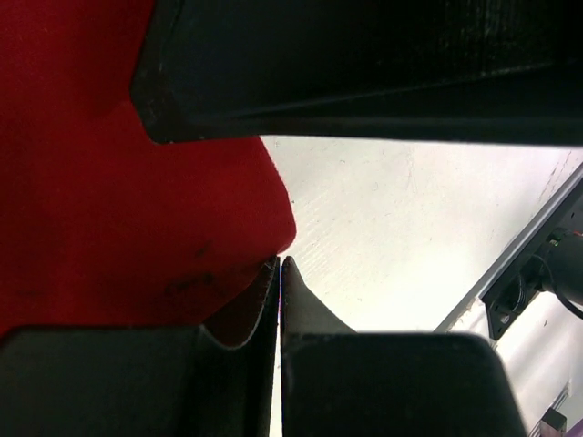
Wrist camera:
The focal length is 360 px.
closer to camera (the point at (314, 262) vs the red cloth at (109, 200))	red cloth at (109, 200)
depth to the point at (130, 125) (mm)	90
dist the point at (314, 262) to the red cloth at (109, 200) (mm)	122
deeper of the point at (515, 326) and the point at (165, 45)	point at (515, 326)
which farther the point at (410, 253) vs the point at (247, 230)	point at (410, 253)
the point at (394, 280) distance to camera (mm)	246
spatial distance the point at (394, 280) to the point at (165, 45) (mm)	220
